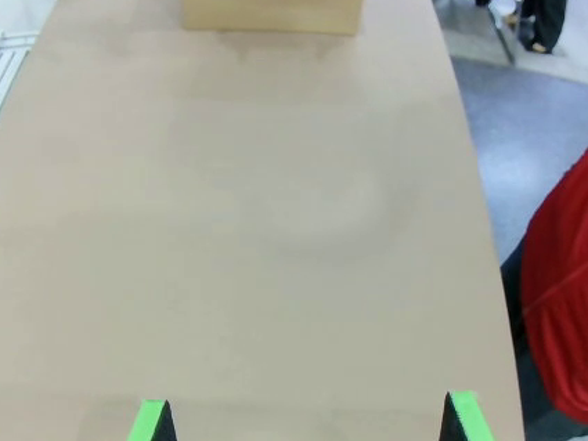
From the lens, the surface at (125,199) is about 51.3 cm away.
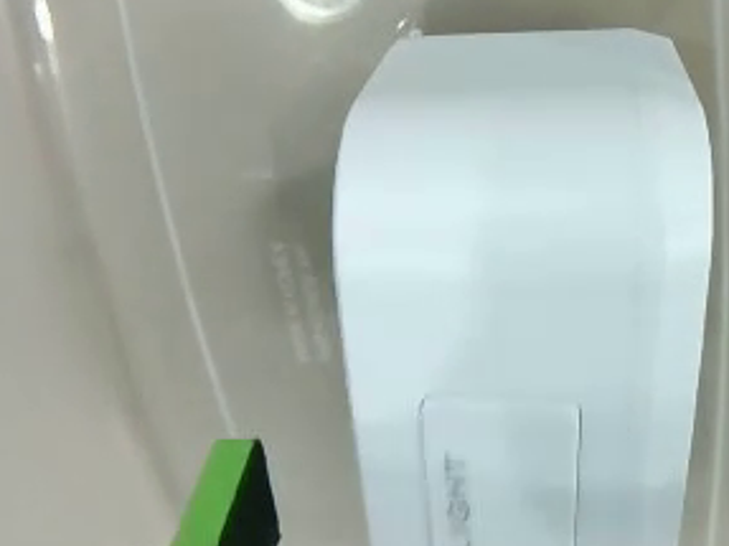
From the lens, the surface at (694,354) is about 11.3 cm away.
